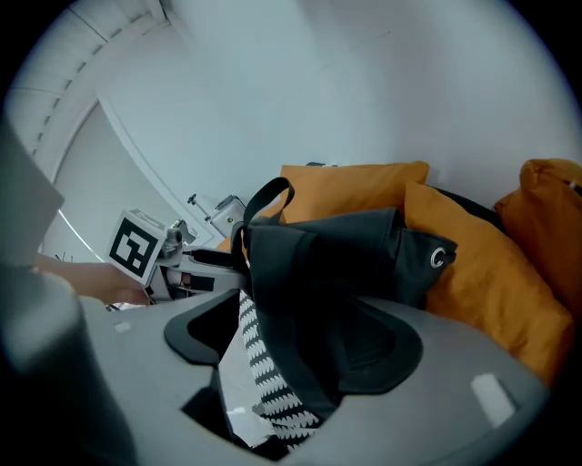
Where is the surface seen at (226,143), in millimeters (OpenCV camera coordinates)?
(-631, -852, 1158)

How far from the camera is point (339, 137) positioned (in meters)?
0.366

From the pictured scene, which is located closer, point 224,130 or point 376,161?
point 376,161

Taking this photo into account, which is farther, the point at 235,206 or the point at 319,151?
the point at 235,206

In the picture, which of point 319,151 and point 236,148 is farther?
point 236,148

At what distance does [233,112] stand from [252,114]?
0.442m

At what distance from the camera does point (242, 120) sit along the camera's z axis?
98.3 centimetres

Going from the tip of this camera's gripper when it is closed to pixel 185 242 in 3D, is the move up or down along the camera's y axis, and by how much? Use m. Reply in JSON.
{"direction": "down", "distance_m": 0.113}

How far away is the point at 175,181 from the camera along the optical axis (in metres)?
1.137

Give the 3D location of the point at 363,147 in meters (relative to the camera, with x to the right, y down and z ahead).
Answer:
(0.197, -0.222, 0.317)

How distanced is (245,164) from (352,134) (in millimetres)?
1269

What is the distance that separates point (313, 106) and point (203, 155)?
126.0 centimetres

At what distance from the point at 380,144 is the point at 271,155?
936 millimetres

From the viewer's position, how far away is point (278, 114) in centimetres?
54.0

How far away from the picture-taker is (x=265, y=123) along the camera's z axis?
71.1cm

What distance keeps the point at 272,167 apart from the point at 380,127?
112.8 cm

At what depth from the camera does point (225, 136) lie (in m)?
1.117

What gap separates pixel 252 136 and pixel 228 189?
0.618 metres

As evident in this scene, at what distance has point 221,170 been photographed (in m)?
1.267

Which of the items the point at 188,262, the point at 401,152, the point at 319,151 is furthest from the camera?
the point at 319,151

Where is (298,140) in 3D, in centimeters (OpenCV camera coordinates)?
(3.7, -41.3, 57.3)

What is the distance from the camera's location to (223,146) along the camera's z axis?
3.810 feet

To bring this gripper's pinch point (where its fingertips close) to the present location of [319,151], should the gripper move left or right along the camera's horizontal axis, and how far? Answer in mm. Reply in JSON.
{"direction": "right", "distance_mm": 122}

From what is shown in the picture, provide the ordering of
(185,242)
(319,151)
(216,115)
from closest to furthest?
(319,151) → (216,115) → (185,242)

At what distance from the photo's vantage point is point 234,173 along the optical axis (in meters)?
1.329

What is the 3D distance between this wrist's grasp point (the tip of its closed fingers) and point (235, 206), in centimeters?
129.1

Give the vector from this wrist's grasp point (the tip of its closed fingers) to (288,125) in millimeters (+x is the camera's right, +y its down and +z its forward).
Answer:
(-3, -533, 437)
